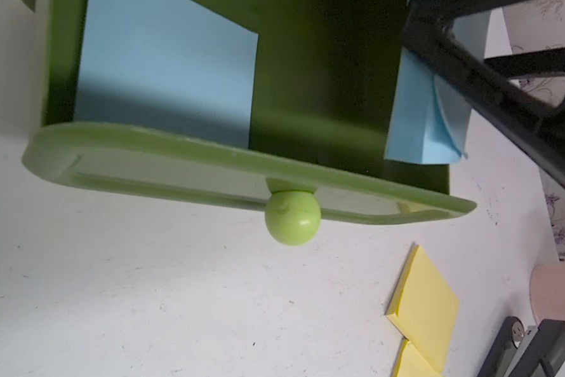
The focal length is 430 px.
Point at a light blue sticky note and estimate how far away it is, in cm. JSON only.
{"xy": [167, 56], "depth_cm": 17.7}
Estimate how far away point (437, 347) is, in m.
0.385
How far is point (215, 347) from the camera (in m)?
0.261
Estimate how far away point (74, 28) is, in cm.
15.6
